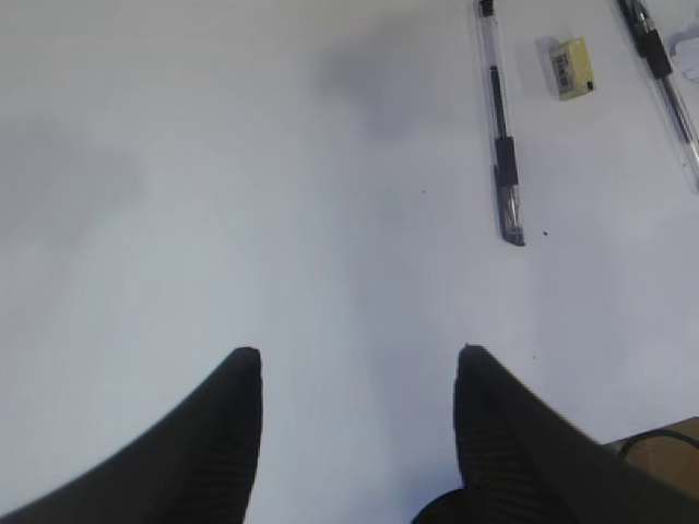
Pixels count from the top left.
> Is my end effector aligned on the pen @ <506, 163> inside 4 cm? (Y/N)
N
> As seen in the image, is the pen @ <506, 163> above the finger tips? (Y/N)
Y.
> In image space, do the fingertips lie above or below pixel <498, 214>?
The fingertips appear below pixel <498, 214> in the shot.
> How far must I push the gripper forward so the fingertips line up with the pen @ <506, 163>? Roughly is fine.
Ignoring sideways offset, the pen @ <506, 163> is ahead of the fingertips along the tool axis by 22 cm.
